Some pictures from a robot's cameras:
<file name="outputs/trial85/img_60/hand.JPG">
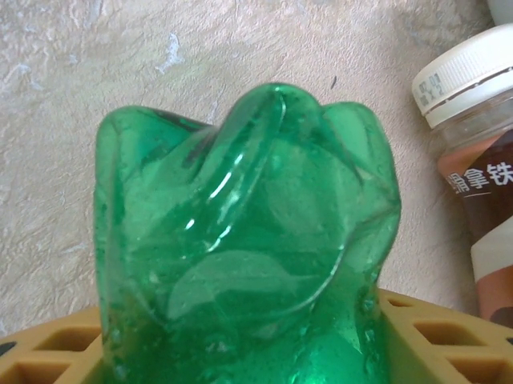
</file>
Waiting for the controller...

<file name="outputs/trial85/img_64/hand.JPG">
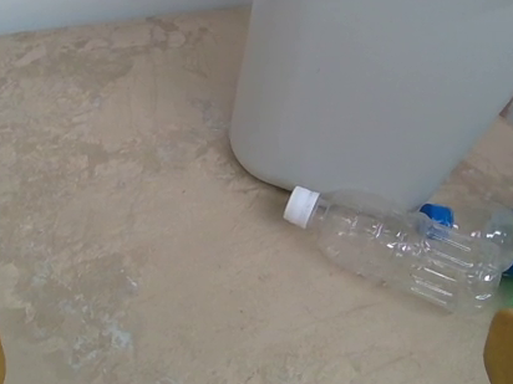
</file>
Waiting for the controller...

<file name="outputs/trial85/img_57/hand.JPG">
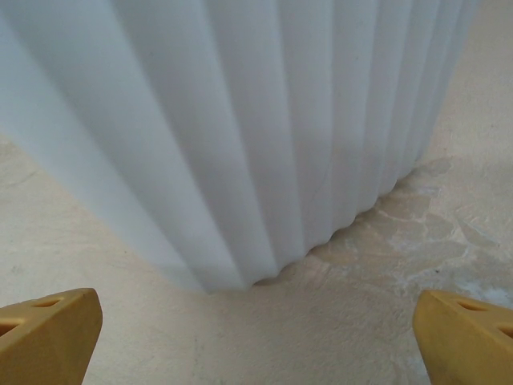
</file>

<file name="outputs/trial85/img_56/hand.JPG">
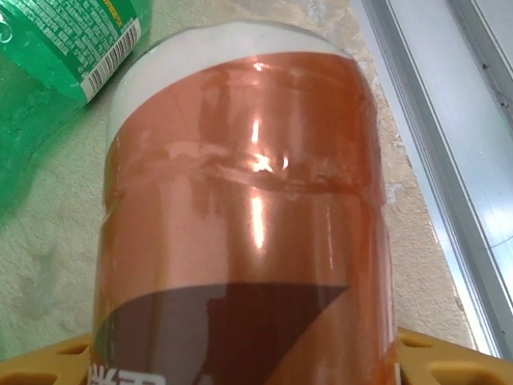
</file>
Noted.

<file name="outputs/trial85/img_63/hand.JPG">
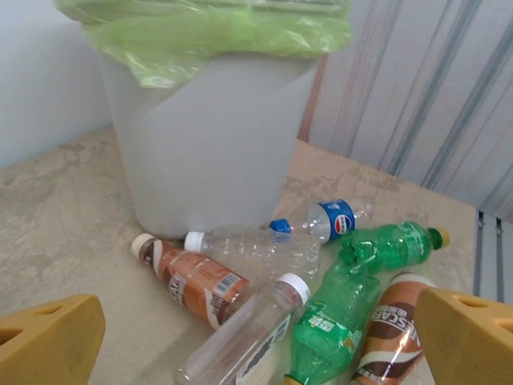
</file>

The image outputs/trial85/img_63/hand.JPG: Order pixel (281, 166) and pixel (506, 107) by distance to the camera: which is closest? Pixel (281, 166)
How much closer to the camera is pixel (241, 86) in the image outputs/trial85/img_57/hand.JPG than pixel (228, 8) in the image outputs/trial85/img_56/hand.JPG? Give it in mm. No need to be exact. 82 mm
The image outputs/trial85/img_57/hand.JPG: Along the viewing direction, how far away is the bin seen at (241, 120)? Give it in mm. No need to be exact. Approx. 85 mm
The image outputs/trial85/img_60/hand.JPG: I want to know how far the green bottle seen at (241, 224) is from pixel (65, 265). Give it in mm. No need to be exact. Approx. 63 mm
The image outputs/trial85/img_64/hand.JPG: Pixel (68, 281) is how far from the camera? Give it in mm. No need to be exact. Approx. 339 mm
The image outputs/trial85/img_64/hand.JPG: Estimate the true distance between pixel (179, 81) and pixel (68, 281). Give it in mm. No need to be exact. Approx. 280 mm
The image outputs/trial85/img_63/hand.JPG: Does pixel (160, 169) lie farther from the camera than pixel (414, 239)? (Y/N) N
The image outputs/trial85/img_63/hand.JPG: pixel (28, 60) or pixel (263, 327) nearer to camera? Pixel (263, 327)
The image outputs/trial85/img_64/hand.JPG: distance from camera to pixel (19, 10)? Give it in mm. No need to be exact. Approx. 543 mm
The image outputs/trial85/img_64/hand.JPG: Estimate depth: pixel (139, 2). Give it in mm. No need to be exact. Approx. 629 mm
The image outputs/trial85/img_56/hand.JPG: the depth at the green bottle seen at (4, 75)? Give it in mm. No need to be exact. Approx. 110 mm
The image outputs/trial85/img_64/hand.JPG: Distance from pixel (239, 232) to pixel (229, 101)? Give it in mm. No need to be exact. Approx. 189 mm
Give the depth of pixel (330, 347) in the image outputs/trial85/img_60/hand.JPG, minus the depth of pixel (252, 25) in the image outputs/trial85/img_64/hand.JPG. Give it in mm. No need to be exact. -311 mm
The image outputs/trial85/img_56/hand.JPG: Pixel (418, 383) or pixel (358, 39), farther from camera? Pixel (358, 39)
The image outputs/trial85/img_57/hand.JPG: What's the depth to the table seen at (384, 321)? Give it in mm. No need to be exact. Approx. 154 mm
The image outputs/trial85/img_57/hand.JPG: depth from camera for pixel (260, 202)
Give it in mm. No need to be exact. Approx. 113 mm
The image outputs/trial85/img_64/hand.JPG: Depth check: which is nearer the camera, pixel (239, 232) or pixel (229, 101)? Pixel (239, 232)
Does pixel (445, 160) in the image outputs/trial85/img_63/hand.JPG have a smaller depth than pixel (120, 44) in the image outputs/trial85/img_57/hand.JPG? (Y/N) N
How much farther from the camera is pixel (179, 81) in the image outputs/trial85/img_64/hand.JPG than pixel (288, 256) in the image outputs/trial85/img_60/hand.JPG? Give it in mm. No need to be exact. 481 mm
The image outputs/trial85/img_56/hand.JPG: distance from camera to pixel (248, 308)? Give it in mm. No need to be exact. Approx. 54 mm
